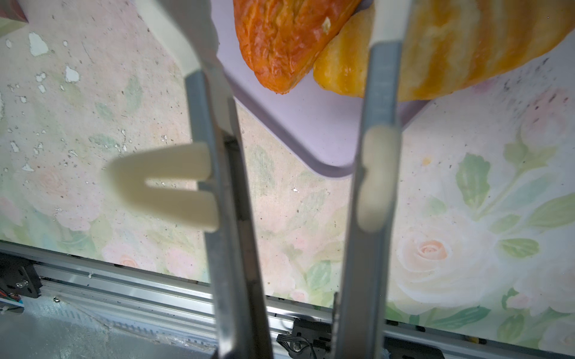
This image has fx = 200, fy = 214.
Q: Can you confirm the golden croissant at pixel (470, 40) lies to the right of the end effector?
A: yes
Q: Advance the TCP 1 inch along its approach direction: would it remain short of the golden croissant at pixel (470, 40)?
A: yes
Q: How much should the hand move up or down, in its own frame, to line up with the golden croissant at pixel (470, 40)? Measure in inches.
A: Shift 4.1 inches up to line up.
